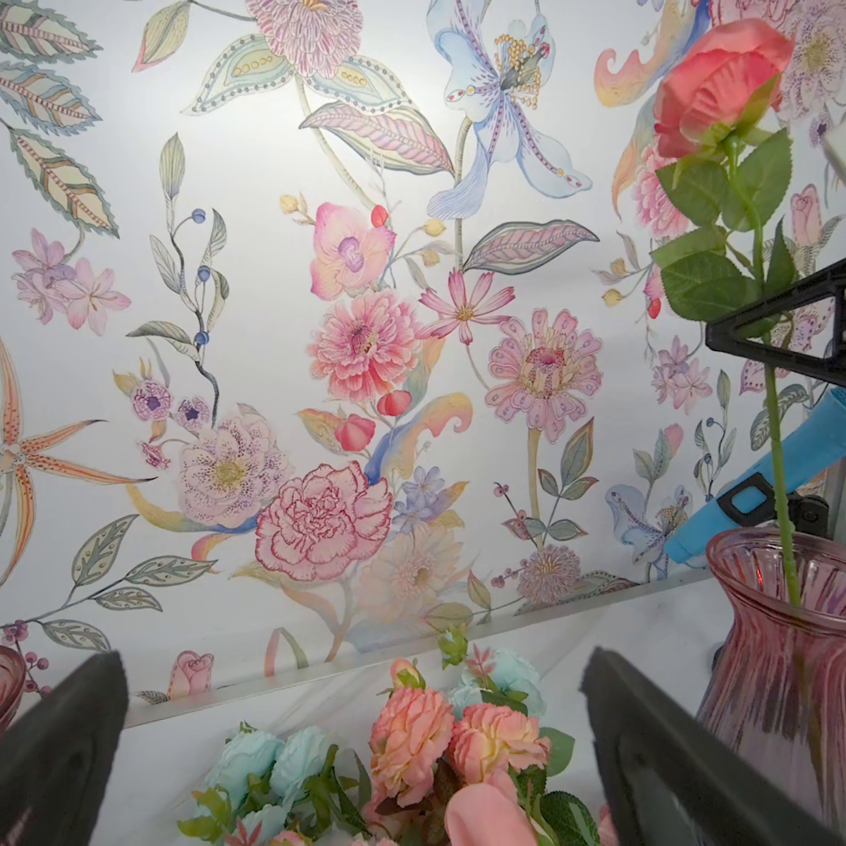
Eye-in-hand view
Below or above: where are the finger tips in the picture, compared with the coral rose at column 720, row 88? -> below
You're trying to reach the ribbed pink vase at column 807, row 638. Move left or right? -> right
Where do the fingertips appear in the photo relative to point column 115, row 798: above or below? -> above
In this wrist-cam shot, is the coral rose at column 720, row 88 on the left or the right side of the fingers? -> right
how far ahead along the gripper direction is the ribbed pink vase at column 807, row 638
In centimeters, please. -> 12.0
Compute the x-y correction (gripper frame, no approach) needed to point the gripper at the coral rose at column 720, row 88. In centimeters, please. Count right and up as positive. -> 18.5, 11.7
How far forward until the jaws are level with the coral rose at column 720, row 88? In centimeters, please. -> 22.3
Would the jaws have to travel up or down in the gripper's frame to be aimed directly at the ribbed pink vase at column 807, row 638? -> down
